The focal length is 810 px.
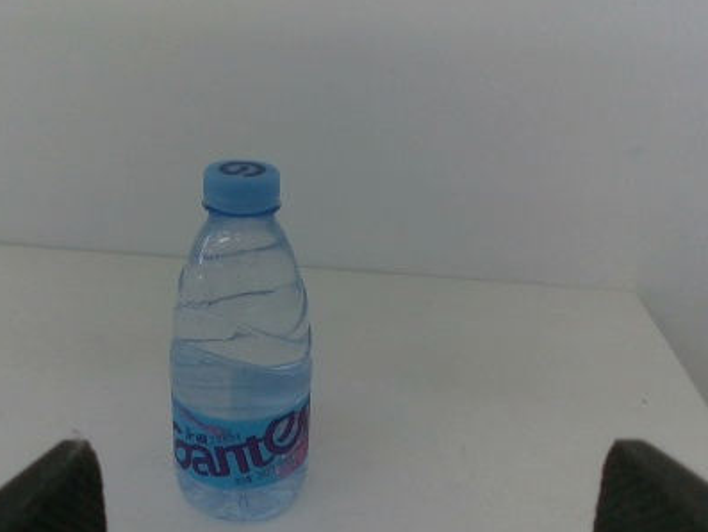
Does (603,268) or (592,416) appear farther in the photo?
(603,268)

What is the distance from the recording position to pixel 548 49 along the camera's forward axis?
573 mm

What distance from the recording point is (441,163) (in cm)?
61.4

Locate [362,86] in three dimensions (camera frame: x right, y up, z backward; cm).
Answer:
(0.6, 13.0, -59.2)

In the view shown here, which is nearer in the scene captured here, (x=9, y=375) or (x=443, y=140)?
(x=9, y=375)

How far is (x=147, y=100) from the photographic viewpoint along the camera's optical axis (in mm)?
605

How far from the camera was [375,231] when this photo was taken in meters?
0.64

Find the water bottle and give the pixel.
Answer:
(243,350)

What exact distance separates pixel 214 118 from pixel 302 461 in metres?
0.32

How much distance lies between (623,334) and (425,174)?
0.18 meters

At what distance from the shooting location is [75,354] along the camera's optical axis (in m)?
0.50

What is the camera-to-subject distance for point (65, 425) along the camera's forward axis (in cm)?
42.9

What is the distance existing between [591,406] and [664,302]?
0.19 meters

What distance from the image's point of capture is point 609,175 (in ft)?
2.00

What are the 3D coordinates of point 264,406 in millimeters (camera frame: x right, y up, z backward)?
(-39, -61, -346)

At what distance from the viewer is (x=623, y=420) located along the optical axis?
48.6cm

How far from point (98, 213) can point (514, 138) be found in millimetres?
332

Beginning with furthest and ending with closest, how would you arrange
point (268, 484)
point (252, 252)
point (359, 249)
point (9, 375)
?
point (359, 249)
point (9, 375)
point (268, 484)
point (252, 252)
